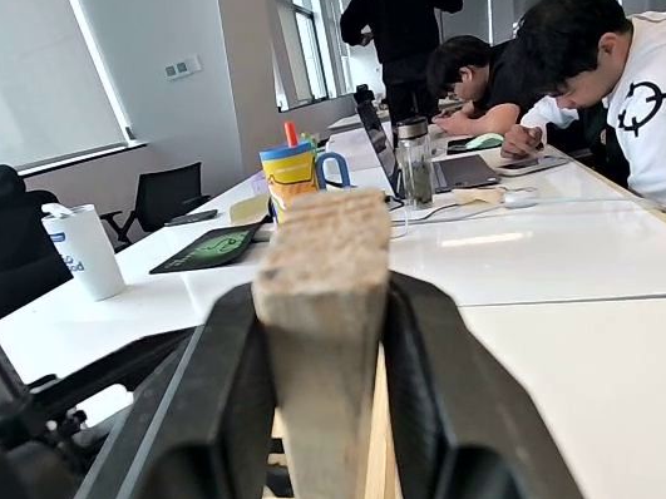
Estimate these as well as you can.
Need the closer of the spot at (148, 314) and the spot at (261, 405) to the camera.
The spot at (261, 405).

depth from camera for the tilted wooden leg located at (322, 317)
No need to be exact.
0.07 meters.

Report the point-to-point distance between the tilted wooden leg located at (322, 317) and the spot at (537, 237). No need to be exact.
0.53 meters.

Can you tell how far the spot at (532, 290) is from the camera? No need to be exact.
0.41 meters.

The spot at (274, 173) — depth? No need to be exact.
0.59 meters.

I need to know: is the spot at (454, 227) over 1 meter from the camera?
No.

Distance of the spot at (537, 237) from the lens? No need to be exact.
0.52 meters.

Check: the spot at (558, 346) nearer than 0.8 meters to camera?
Yes.

